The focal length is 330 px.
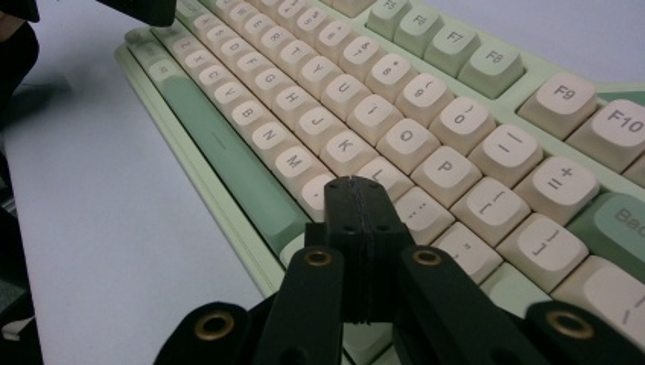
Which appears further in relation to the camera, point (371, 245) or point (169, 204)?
point (169, 204)

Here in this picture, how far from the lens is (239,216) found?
13.1 centimetres

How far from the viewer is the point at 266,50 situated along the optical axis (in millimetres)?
174

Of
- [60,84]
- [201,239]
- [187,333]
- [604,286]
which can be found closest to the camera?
[187,333]

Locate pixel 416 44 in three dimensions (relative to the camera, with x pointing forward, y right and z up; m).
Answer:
(0.146, 0.042, 0.061)

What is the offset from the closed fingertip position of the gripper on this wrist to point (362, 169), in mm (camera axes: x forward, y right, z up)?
(10, 6, 11)

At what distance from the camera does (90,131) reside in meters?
0.216

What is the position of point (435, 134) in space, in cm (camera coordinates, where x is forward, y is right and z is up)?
(12.5, 4.3, 1.8)

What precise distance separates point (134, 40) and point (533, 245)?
238 millimetres

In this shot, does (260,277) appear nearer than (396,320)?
No

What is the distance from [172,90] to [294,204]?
0.102 meters

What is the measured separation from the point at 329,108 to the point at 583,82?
0.304 feet

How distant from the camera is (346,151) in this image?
0.422 feet

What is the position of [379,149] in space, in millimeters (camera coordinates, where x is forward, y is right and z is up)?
(131, 23, 13)

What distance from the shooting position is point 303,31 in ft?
0.553

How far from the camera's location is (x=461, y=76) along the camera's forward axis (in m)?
0.134

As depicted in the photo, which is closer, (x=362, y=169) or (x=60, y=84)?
(x=362, y=169)

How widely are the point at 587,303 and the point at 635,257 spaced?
18 millimetres

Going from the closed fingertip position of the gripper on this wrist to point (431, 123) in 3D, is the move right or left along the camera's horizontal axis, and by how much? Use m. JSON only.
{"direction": "right", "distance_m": 0.034}

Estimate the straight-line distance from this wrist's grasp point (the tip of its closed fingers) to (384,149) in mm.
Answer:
29

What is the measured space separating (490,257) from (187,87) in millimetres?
160

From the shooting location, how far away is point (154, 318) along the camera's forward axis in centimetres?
14.2

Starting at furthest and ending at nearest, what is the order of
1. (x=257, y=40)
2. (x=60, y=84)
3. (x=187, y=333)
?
(x=60, y=84) → (x=257, y=40) → (x=187, y=333)

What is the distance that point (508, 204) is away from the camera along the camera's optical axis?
10.4 centimetres

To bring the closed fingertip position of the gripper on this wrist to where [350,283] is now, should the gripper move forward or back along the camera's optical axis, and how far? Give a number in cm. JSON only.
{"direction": "back", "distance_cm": 3.9}

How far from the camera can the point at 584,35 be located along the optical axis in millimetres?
171

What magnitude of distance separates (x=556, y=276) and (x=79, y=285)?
195 mm
